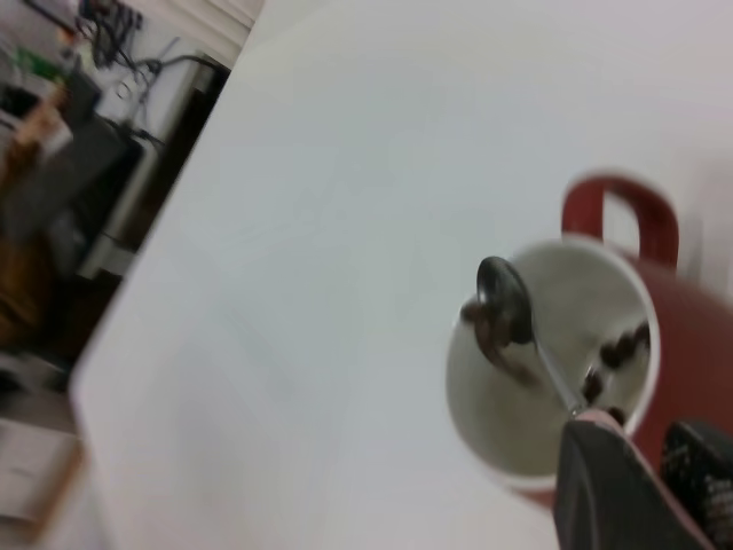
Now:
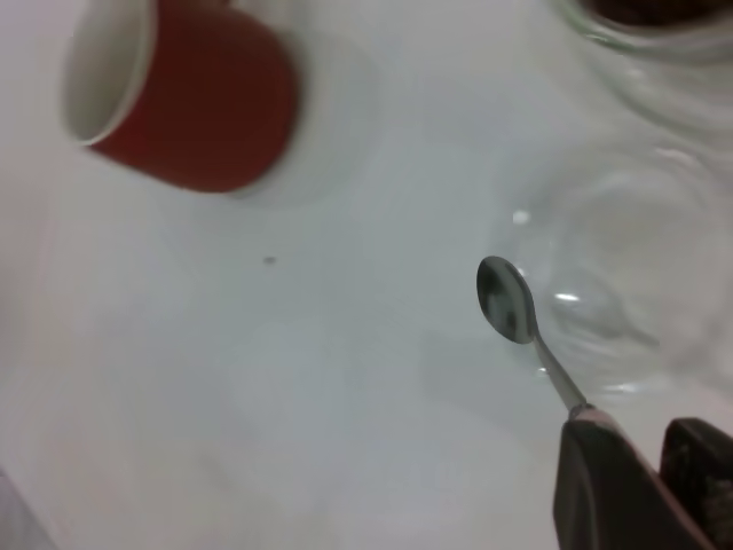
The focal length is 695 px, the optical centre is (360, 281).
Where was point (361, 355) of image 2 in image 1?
out of view
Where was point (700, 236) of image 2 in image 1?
out of view
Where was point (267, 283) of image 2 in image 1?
out of view
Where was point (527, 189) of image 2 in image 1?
out of view
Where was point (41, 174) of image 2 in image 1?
[312, 342]
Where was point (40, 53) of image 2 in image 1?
[336, 201]
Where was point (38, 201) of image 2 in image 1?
[301, 372]
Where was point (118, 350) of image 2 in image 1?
out of view
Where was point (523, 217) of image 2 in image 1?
out of view
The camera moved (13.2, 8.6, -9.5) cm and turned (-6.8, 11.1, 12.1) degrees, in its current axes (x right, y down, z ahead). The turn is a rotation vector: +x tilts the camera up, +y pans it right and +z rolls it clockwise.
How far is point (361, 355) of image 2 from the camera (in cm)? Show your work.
Same point in image 1: out of view, so can't triangulate
Estimated depth ~ 31.3 cm
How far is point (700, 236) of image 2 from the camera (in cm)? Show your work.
Same point in image 1: out of view, so can't triangulate
Estimated depth ~ 22.4 cm
